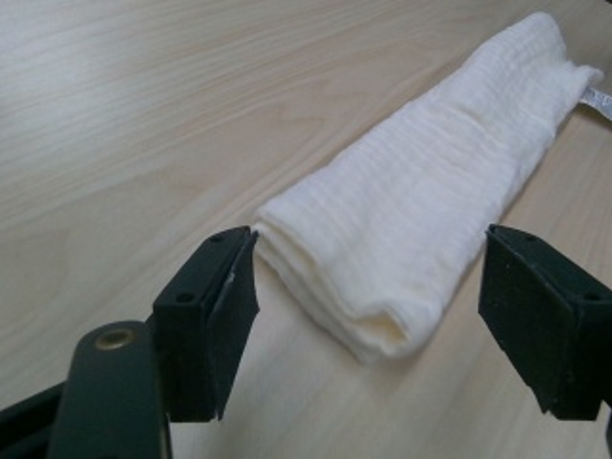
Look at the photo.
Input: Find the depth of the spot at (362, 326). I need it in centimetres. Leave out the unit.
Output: 14.7
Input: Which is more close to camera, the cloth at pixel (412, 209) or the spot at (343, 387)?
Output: spot at (343, 387)
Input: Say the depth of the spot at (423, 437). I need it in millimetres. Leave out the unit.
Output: 140
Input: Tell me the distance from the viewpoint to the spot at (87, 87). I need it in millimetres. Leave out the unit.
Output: 207
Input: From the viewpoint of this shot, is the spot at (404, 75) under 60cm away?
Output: yes
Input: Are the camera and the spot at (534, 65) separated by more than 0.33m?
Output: no
